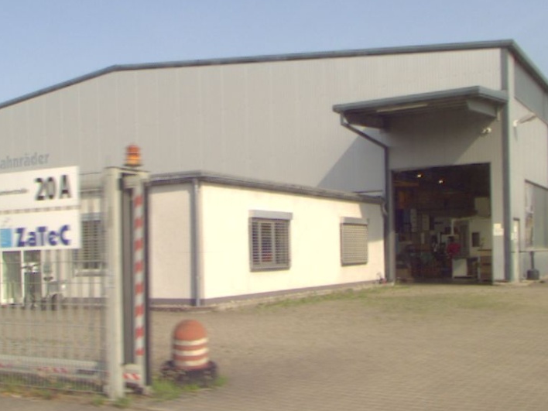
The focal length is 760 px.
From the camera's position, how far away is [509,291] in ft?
77.2

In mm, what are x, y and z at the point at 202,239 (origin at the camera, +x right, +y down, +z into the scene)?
(-1639, 736, 17097)

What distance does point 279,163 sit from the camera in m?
29.9

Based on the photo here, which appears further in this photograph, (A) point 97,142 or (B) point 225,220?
(A) point 97,142

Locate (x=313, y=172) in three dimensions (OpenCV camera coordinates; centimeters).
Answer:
(142, -118, 2925)

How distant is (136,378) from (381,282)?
20675 mm

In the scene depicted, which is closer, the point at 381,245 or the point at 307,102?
the point at 381,245

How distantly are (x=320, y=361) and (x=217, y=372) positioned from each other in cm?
219

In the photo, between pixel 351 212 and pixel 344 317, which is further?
pixel 351 212

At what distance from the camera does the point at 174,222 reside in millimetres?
17443

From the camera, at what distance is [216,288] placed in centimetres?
1739

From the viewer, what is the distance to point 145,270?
7113 millimetres

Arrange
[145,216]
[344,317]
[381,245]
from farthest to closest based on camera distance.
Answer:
[381,245]
[344,317]
[145,216]

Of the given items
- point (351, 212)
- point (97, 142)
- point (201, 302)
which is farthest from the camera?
point (97, 142)

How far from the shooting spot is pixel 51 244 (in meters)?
7.28

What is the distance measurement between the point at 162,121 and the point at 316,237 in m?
12.4

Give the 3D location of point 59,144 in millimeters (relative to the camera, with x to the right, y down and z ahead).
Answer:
(-10142, -2785, 35297)

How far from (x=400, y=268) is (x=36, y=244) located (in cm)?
2460

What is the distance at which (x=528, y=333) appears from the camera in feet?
42.5

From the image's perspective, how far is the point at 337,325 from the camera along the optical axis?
14043mm

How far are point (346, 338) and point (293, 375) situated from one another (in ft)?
12.3

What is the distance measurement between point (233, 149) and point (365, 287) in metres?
8.81

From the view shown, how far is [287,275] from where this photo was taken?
816 inches
